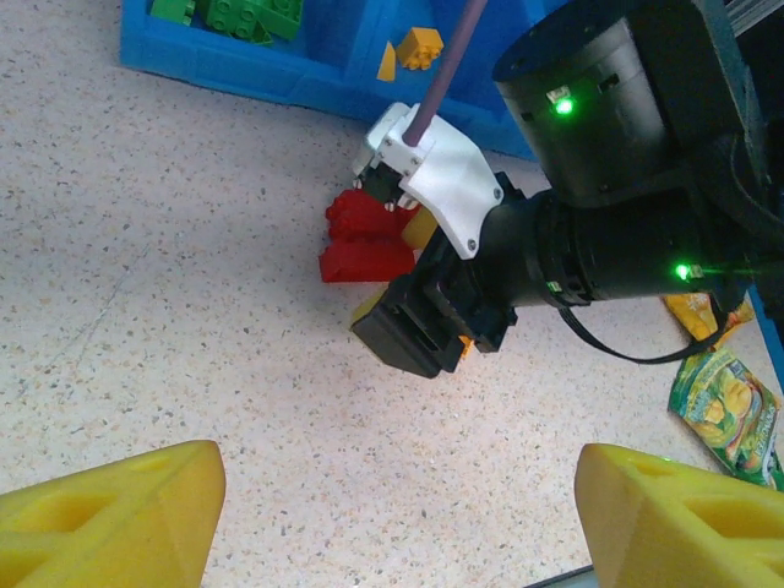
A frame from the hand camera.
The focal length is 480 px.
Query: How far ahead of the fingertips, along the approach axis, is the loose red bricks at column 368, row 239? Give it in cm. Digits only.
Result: 26.1
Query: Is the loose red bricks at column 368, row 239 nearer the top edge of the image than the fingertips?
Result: yes
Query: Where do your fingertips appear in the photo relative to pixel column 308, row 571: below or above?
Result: above
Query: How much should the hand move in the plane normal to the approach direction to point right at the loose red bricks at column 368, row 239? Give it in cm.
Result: 2.3 left, 5.1 down
